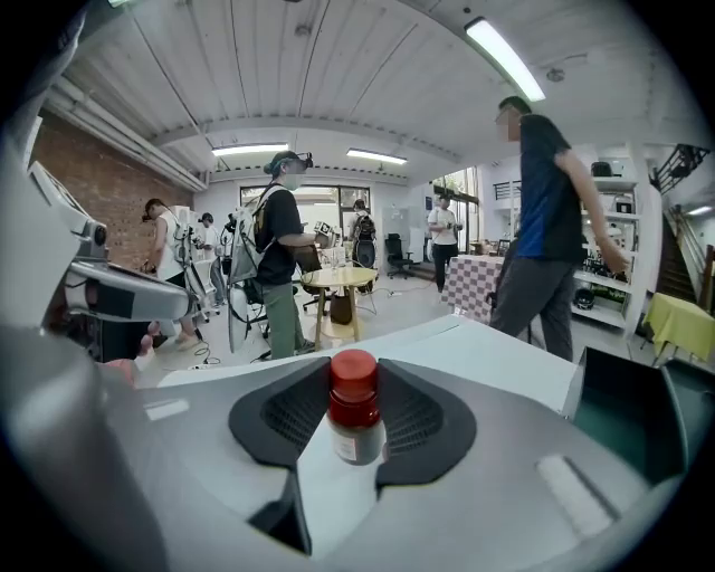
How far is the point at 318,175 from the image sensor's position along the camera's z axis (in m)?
3.915

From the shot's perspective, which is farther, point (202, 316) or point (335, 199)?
point (335, 199)

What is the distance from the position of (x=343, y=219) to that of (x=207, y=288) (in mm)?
3690

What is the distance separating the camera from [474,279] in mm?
1514

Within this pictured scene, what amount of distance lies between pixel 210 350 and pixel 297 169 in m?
2.017

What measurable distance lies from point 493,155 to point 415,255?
317.7cm

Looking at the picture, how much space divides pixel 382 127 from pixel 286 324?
3232 mm

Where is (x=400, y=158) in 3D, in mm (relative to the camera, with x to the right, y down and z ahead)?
(876, -2342, 2750)

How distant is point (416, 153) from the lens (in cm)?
306.9

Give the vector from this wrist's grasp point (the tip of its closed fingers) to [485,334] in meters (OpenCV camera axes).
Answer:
(0.259, 0.051, 0.163)

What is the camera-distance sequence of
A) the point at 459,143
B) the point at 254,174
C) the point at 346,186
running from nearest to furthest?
the point at 459,143, the point at 254,174, the point at 346,186

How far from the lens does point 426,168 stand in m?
3.829

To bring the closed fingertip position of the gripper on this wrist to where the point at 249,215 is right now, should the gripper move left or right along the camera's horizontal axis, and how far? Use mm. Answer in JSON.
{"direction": "left", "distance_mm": 606}

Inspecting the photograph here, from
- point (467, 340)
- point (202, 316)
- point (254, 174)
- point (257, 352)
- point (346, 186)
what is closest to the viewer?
point (467, 340)

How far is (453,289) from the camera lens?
5.910 ft

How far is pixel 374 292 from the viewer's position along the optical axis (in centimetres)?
316.2

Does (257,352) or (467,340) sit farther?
(257,352)

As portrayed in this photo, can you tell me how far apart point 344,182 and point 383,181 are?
1.133 metres

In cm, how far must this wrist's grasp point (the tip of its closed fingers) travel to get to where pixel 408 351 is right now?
18.8

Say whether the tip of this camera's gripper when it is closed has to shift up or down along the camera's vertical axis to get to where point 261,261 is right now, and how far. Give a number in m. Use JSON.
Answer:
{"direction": "up", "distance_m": 0.160}

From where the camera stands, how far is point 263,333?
1.833 meters

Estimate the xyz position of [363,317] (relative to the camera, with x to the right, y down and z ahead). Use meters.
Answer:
(0.119, 0.493, 2.199)

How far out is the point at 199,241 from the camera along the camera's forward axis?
7.245 feet

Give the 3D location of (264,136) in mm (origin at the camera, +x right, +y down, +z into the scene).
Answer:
(-1572, -2504, 2189)

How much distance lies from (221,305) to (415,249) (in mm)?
4966

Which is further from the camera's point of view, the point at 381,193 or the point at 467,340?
the point at 381,193

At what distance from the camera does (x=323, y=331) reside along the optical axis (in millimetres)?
1345
